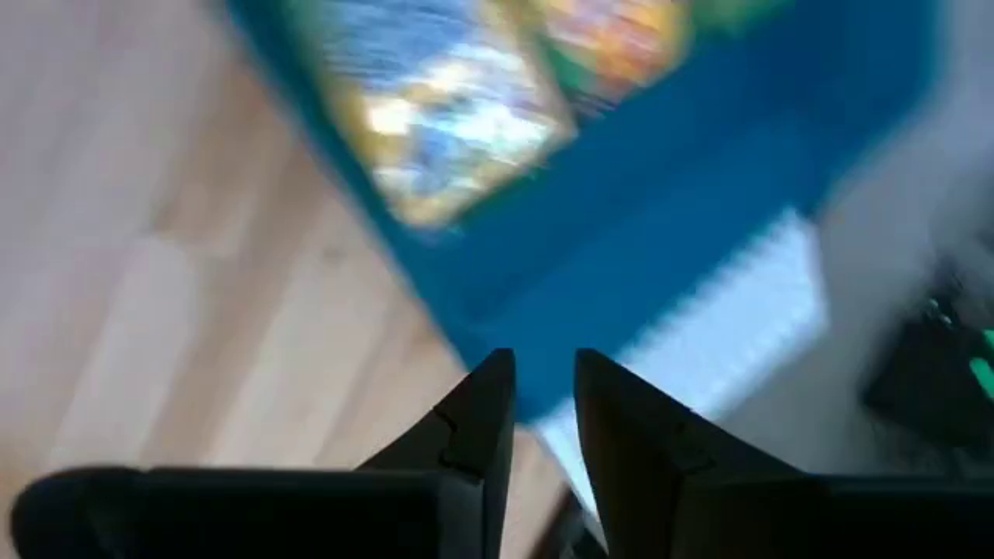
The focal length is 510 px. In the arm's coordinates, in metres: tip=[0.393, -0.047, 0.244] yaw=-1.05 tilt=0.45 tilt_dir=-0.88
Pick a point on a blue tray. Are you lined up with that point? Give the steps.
Blue tray: pixel (564, 264)
Where the gripper would land: (346, 209)
Gap right in the picture ≈ 0.080 m
Gap up in the picture ≈ -0.013 m
Picture right, in the arm's axes = (cos(yaw), sin(yaw)) = (cos(-1.05), sin(-1.05)) = (0.498, -0.867)
Picture up, in the arm's axes = (-sin(yaw), cos(yaw)) = (0.867, 0.498)
Move = gap right · picture right + gap up · picture up = 0.080 · (0.498, -0.867) + (-0.013) · (0.867, 0.498) = (0.029, -0.076) m
Goal = tip + move = (0.393, -0.047) + (0.029, -0.076) = (0.422, -0.123) m
Distance to move = √(0.029² + (-0.076)²) = 0.081 m
Lined up (within 0.02 m)? 0.081 ≥ 0.02, so no
